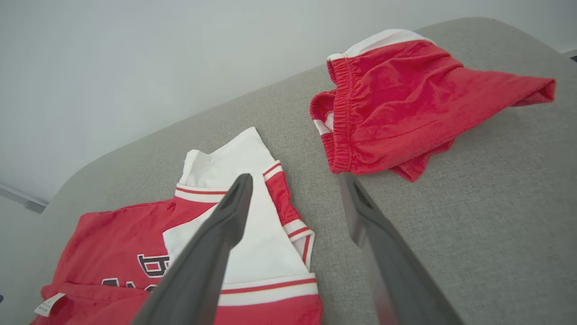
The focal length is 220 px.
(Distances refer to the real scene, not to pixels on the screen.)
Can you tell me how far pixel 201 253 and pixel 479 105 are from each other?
0.217 metres

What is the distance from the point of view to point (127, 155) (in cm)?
50.6

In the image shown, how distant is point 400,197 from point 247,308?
0.157 meters

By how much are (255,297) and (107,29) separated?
0.621 m

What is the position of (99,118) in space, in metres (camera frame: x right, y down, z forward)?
(-0.563, -0.130, 0.646)

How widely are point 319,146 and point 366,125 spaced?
67mm

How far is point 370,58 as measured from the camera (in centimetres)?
22.2

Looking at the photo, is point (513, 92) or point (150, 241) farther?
point (150, 241)

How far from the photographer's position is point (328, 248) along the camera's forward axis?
0.632 feet

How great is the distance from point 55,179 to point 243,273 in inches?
44.65

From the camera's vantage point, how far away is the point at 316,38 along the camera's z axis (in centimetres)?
47.6

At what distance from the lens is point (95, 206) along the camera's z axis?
438 millimetres

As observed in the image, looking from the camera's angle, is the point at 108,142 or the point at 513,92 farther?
the point at 108,142

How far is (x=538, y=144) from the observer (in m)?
0.167

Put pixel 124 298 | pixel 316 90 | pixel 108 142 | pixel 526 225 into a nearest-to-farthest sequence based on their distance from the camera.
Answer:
pixel 526 225 → pixel 124 298 → pixel 316 90 → pixel 108 142

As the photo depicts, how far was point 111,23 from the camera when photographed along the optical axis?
462 mm

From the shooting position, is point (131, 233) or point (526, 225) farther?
point (131, 233)

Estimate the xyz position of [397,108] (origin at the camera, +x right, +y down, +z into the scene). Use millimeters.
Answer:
(95, -47, 194)

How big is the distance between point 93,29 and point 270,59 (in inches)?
15.63

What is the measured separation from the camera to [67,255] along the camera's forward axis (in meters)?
0.323

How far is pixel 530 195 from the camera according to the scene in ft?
0.504

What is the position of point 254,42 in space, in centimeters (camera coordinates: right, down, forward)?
(-7.7, -26.5, 48.9)

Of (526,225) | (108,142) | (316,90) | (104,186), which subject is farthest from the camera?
(108,142)
